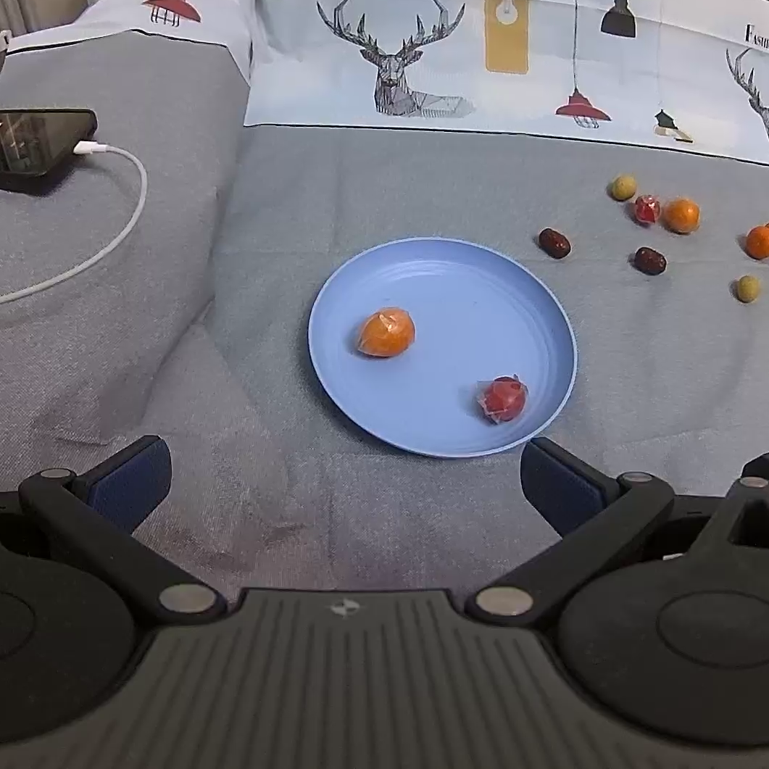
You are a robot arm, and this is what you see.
Q: In the camera image, which way should you move to go from the orange fruit at pixel (387, 332) toward the yellow-green fruit at pixel (749, 286), left or right?
A: Right.
Q: Name the side of the yellow-green fruit at pixel (749, 286) where the orange fruit at pixel (387, 332) is, left or right.
A: Left.
Q: Would the orange fruit at pixel (387, 332) fit inside a box that only just holds the blue plate at pixel (483, 315)?
A: Yes.
Q: In a largest-first ranking, would it be wrong to place the orange fruit at pixel (387, 332) ahead of the blue plate at pixel (483, 315)?
A: Yes.
